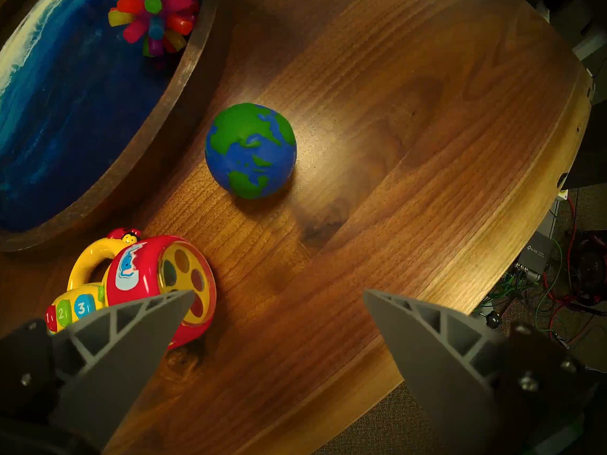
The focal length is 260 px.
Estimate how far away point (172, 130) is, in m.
0.190
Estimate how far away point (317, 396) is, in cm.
20.8
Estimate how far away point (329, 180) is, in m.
0.210
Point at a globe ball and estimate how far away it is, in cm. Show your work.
Position in the image: (251, 151)
Opposite edges: (240, 197), (260, 105)
Apparent size = sqrt((260 - 240)^2 + (197 - 105)^2) = 94 px
Physical size ≈ 6.0 cm
Depth = focal length * physical size / apparent size = 260 * 6.0 / 94 = 16.6 cm
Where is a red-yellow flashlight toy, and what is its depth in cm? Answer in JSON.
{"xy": [148, 283], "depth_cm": 14.3}
